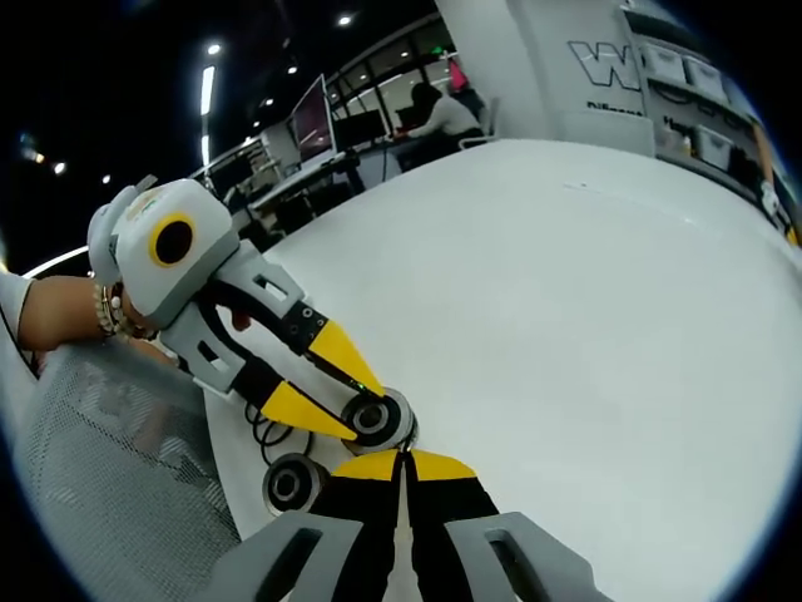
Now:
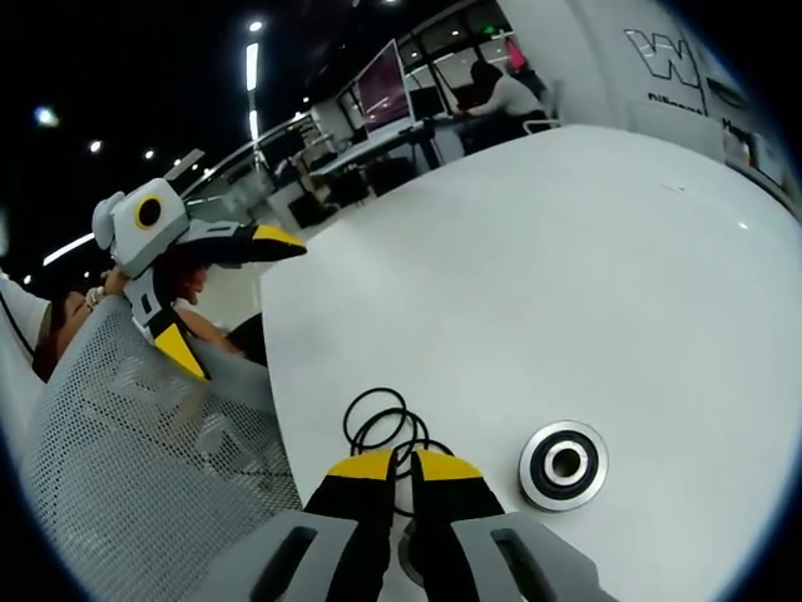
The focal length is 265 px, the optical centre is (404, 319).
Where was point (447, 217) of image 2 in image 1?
[348, 241]
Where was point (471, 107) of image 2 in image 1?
[410, 129]
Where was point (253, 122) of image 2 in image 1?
[205, 147]
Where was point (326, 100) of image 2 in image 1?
[276, 125]
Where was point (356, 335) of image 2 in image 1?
[262, 343]
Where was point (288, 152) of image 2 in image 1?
[236, 179]
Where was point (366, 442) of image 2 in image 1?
[259, 417]
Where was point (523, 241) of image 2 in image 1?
[398, 255]
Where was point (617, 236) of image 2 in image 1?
[488, 238]
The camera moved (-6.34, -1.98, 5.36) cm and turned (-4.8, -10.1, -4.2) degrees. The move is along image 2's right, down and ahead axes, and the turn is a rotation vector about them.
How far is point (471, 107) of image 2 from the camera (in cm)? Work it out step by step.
Match in image 1: (410, 129)
Lens distortion: too large to triangulate
Depth by eye ≈ 150.2 cm
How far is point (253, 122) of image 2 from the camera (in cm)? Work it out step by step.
Match in image 1: (205, 147)
Lens distortion: too large to triangulate
Depth by eye ≈ 324.4 cm
